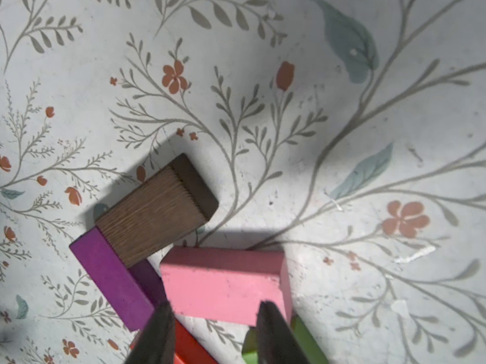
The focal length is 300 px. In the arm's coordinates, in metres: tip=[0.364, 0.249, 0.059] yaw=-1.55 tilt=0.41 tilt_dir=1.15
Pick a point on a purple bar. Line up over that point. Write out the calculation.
Purple bar: pixel (121, 288)
Spot straight below the gripper: (259, 234)
Offset right in the picture ≈ -0.070 m
Offset up in the picture ≈ -0.039 m
Picture right, in the arm's axes = (cos(yaw), sin(yaw)) = (cos(-1.55), sin(-1.55)) = (0.021, -1.000)
Picture up, in the arm's axes = (-sin(yaw), cos(yaw)) = (1.000, 0.021)
Move = offset right × picture right + offset up × picture up = -0.070 × (0.021, -1.000) + (-0.039) × (1.000, 0.021) = (-0.040, 0.069) m
Target = tip + move = (0.364, 0.249) + (-0.040, 0.069) = (0.324, 0.318) m
Distance to move = √((-0.040)² + 0.069²) = 0.080 m
Lined up already (within 0.02 m)? 0.080 ≥ 0.02, so no
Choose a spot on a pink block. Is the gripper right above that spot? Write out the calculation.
Pink block: pixel (219, 283)
Spot straight below the gripper: (259, 234)
Offset right in the picture ≈ -0.012 m
Offset up in the picture ≈ -0.015 m
Picture right, in the arm's axes = (cos(yaw), sin(yaw)) = (cos(-1.55), sin(-1.55)) = (0.021, -1.000)
Picture up, in the arm's axes = (-sin(yaw), cos(yaw)) = (1.000, 0.021)
Move = offset right × picture right + offset up × picture up = -0.012 × (0.021, -1.000) + (-0.015) × (1.000, 0.021) = (-0.015, 0.012) m
Target = tip + move = (0.364, 0.249) + (-0.015, 0.012) = (0.349, 0.261) m
Distance to move = √((-0.015)² + 0.012²) = 0.019 m
Lined up (within 0.02 m)? 0.019 < 0.02, so yes
